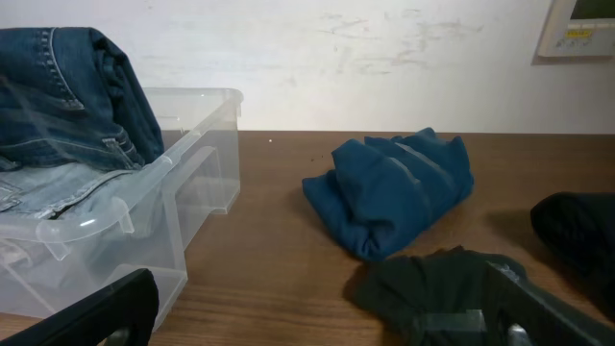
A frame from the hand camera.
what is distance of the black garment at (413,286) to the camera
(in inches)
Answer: ~10.1 inches
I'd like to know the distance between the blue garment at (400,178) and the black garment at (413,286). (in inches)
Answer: ~4.0 inches
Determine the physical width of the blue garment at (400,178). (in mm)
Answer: ~109 millimeters
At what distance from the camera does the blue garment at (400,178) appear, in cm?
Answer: ~30.5 centimeters
